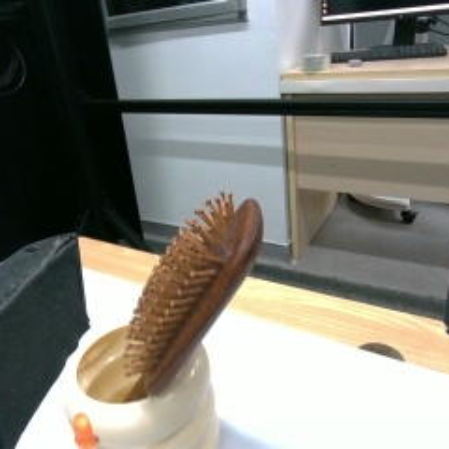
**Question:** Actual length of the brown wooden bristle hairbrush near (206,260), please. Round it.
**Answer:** Around 13cm long.

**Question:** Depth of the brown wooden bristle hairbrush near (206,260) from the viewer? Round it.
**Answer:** Approximately 20cm.

